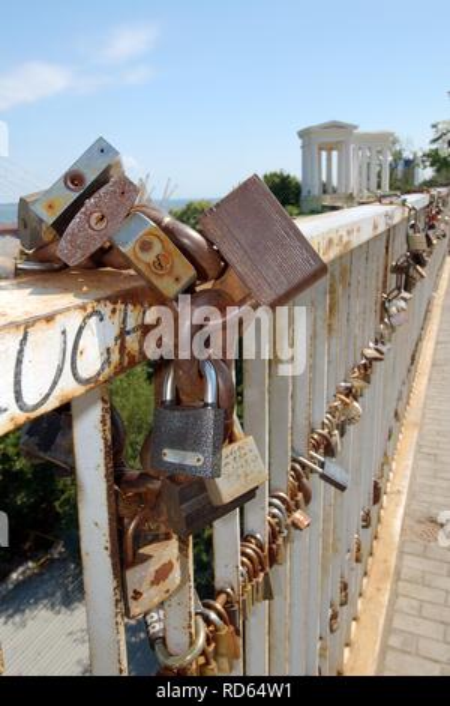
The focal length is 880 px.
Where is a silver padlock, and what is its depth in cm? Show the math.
Position in the image: (188, 430)
Edge pixels: (185, 472), (203, 361)
Size in pixels = sqrt((203 - 185)^2 + (472 - 361)^2) = 112 px
Physical size: about 7.5 cm
Depth = focal length * physical size / size in pixels = 880 * 7.5 / 112 = 58.9 cm
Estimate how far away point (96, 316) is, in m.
0.523
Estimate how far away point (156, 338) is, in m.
0.590
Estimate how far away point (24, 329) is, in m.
0.470
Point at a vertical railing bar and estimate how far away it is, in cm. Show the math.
Position in the image: (342, 455)
Edge pixels: (333, 675), (345, 254)
Size in pixels = sqrt((345 - 333)^2 + (675 - 254)^2) = 421 px
Physical size: about 66.4 cm
Depth = focal length * physical size / size in pixels = 880 * 66.4 / 421 = 138.8 cm
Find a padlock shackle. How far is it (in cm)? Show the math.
Position in the image: (186, 241)
Edge pixels: (138, 203), (221, 272)
Size in pixels = sqrt((221 - 138)^2 + (272 - 203)^2) = 108 px
Physical size: about 7.2 cm
Depth = focal length * physical size / size in pixels = 880 * 7.2 / 108 = 58.7 cm
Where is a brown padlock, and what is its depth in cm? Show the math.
Position in the image: (261, 244)
Edge pixels: (225, 197), (300, 290)
Size in pixels = sqrt((300 - 225)^2 + (290 - 197)^2) = 119 px
Physical size: about 8.3 cm
Depth = focal length * physical size / size in pixels = 880 * 8.3 / 119 = 61.4 cm
